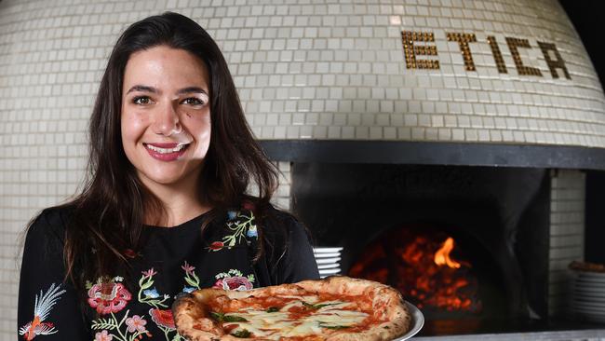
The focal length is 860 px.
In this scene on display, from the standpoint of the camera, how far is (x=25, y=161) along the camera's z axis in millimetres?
3875

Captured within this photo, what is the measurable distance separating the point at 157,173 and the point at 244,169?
264 mm

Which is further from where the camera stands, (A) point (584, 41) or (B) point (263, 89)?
(A) point (584, 41)

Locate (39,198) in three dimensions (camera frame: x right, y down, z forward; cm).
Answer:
(-118, 13, 386)

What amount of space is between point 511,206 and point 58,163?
2.07 metres

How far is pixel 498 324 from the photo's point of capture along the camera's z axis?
150 inches

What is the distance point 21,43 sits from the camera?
3982mm

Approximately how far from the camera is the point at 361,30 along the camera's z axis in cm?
365

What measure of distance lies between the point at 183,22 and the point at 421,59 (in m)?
1.97

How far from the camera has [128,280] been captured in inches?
69.4

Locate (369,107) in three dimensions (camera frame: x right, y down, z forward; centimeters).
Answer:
(28, -26, 356)

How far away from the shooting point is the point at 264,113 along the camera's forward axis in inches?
141

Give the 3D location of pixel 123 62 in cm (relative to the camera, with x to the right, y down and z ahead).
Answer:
(-38, -23, 183)

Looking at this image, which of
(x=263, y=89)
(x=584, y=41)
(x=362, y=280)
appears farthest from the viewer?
(x=584, y=41)

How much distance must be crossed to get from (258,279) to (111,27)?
225cm

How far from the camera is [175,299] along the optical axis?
1.60m

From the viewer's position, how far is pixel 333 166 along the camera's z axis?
373 cm

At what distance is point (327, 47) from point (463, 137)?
680mm

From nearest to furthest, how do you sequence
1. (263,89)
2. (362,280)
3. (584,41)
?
(362,280), (263,89), (584,41)

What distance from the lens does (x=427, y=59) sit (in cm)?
366

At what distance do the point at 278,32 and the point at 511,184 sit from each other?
129 centimetres

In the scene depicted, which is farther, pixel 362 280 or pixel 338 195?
pixel 338 195
